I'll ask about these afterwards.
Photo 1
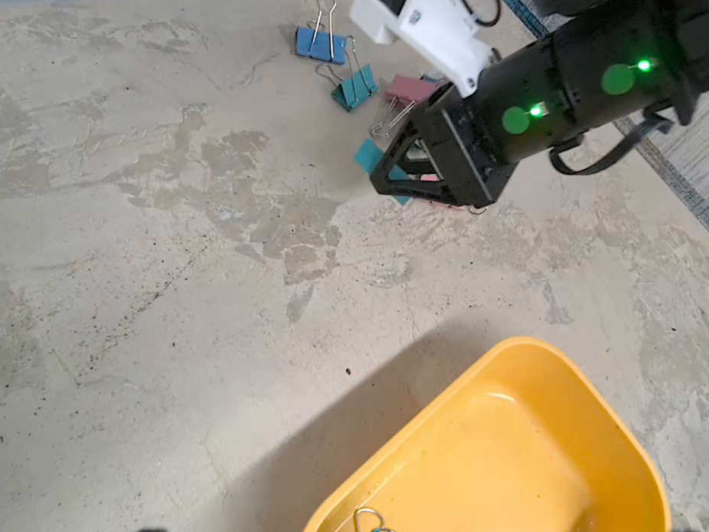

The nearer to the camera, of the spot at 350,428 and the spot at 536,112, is the spot at 536,112.
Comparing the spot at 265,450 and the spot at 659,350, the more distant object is the spot at 659,350.
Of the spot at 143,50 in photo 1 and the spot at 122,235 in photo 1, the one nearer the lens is the spot at 122,235 in photo 1.
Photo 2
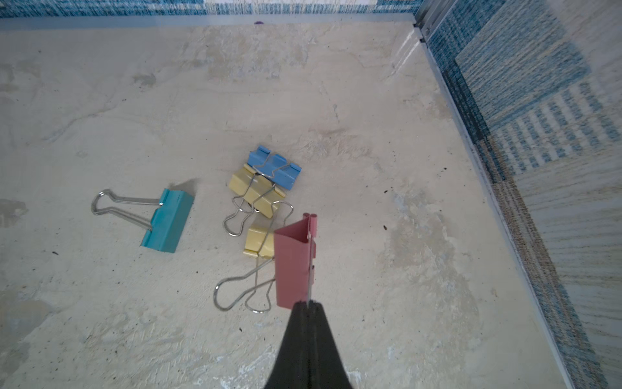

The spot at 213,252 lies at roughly 20.5 centimeters from the camera.
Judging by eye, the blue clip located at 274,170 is 22.1 centimeters from the camera.
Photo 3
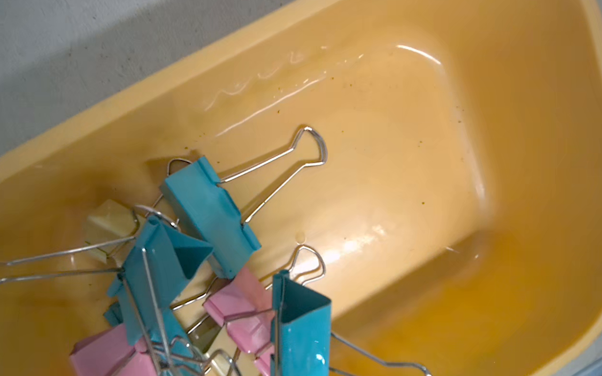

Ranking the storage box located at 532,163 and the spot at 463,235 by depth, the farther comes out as the spot at 463,235.
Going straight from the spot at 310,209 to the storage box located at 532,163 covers 10.7 centimeters.
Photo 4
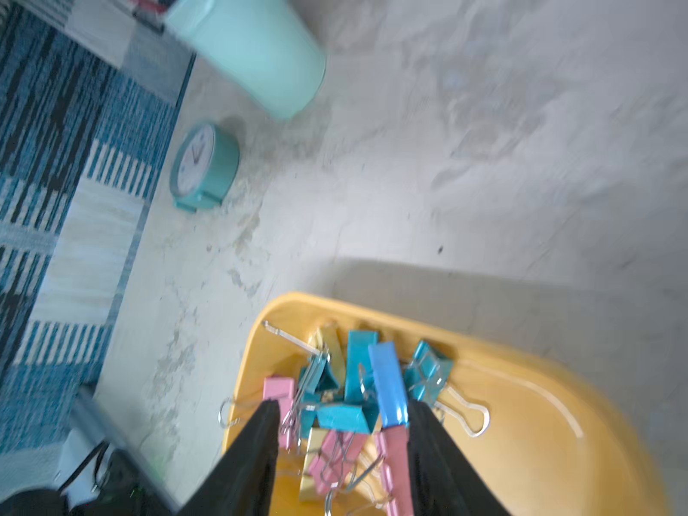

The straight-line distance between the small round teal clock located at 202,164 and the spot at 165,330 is 24.3 centimeters.
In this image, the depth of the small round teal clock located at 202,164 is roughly 41.5 centimeters.
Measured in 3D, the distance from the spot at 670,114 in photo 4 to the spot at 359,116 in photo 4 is 24.1 centimeters.
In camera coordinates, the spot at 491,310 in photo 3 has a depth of 16.4 centimeters.
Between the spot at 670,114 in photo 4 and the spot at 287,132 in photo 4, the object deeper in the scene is the spot at 287,132 in photo 4.
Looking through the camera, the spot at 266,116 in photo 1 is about 47.0 centimeters away.
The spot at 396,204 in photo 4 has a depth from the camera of 27.2 centimeters.
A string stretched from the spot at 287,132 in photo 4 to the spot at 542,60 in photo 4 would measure 27.9 centimeters.
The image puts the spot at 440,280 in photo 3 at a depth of 18.8 centimeters.
